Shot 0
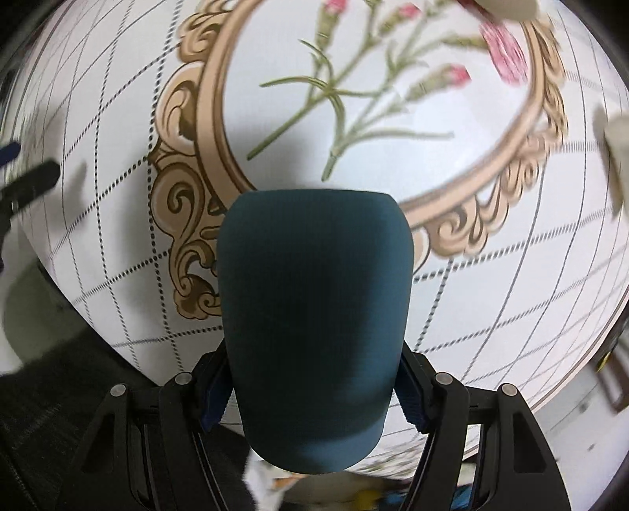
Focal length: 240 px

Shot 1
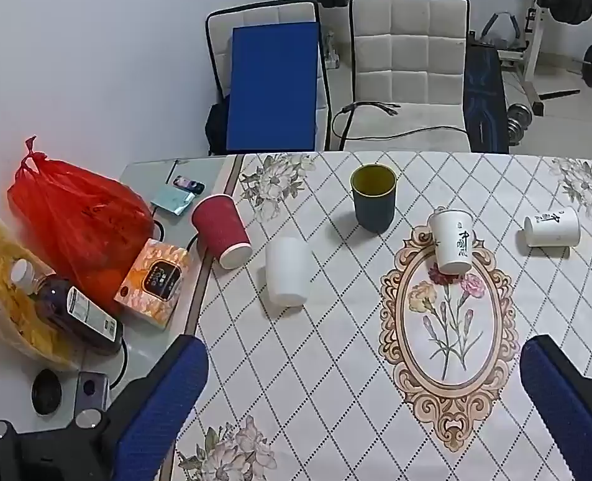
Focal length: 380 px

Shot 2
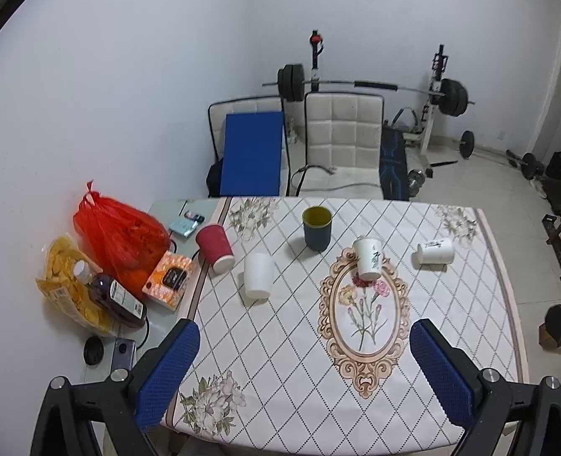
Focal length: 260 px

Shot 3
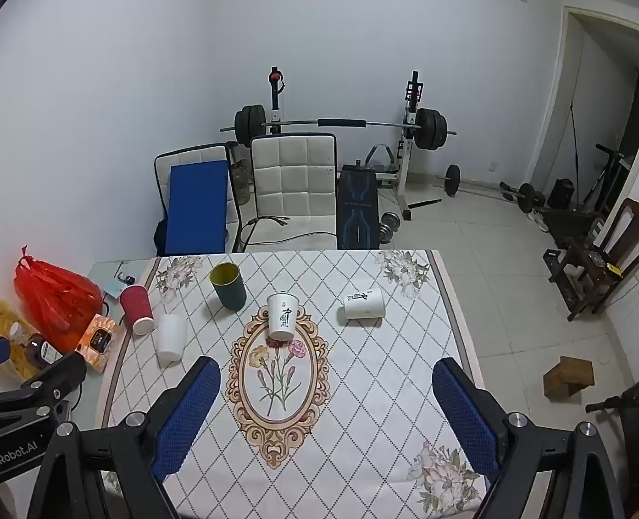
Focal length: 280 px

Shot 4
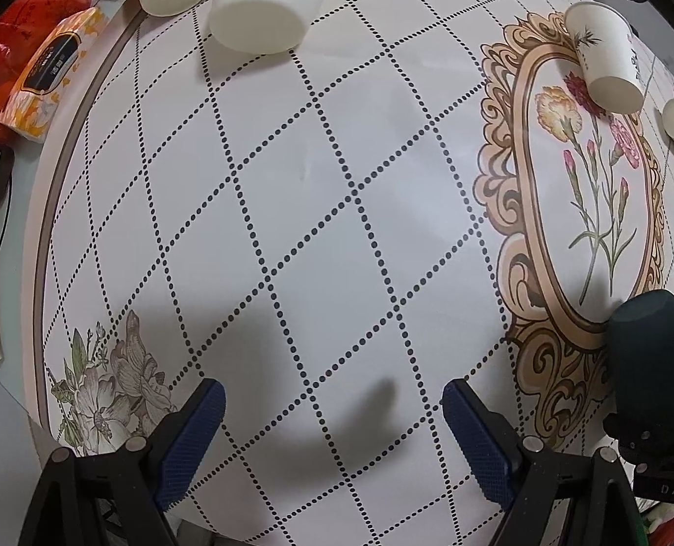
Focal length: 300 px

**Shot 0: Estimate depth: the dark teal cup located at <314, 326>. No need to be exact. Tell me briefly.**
Somewhere near 0.07 m.

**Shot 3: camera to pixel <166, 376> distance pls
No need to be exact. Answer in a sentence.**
I'd estimate 0.52 m.

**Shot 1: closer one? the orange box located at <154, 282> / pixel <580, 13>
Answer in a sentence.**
The closer one is the orange box located at <154, 282>.

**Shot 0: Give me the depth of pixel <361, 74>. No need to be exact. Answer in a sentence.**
It's 0.07 m away.

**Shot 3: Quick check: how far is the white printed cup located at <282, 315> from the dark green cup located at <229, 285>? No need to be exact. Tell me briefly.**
Approximately 0.13 m.

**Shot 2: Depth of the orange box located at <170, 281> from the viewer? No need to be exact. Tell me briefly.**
0.59 m from the camera.

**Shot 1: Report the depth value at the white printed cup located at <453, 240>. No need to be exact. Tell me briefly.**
About 0.54 m from the camera.

